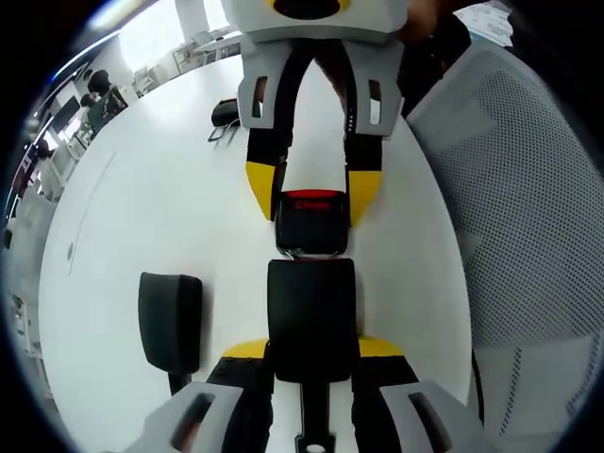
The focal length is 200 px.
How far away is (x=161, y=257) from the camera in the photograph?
14.8 cm

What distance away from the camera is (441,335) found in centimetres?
11.8

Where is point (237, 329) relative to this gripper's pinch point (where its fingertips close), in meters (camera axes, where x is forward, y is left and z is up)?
(0.011, 0.056, -0.005)

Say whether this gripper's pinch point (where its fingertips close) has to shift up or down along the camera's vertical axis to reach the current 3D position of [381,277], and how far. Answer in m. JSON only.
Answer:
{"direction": "up", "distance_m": 0.031}

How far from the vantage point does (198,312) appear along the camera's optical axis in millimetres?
123

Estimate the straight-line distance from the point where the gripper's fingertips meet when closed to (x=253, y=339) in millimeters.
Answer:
46

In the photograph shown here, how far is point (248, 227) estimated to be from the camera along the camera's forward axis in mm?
155

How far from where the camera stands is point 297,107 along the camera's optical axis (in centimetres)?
21.6

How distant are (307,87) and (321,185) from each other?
0.201m

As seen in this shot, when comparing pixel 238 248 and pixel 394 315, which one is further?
pixel 238 248

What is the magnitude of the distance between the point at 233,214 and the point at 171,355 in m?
0.123

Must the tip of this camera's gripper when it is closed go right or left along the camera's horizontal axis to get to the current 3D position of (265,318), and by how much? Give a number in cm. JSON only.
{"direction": "left", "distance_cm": 3.5}

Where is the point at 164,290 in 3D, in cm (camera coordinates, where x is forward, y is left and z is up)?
(10.7, 10.0, -3.4)

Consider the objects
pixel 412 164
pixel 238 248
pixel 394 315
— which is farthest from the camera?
pixel 412 164

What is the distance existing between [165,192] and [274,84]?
0.169m

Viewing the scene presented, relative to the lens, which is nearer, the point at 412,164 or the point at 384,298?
the point at 384,298

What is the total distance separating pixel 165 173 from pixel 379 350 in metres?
0.271

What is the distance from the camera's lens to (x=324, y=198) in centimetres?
13.3

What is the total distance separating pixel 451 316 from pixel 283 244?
0.469ft

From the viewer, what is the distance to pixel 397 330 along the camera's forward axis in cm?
12.3

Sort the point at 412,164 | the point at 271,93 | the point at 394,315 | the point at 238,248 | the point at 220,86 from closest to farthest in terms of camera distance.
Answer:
1. the point at 271,93
2. the point at 394,315
3. the point at 238,248
4. the point at 412,164
5. the point at 220,86

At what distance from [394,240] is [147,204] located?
258 millimetres

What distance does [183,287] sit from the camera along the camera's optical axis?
0.366 feet

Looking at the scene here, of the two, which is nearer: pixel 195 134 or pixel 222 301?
pixel 222 301

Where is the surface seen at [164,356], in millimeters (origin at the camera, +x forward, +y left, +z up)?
(95, 103, -81)

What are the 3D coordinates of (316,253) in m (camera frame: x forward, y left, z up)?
(0.133, -0.004, -0.008)

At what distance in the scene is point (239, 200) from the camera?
0.541 ft
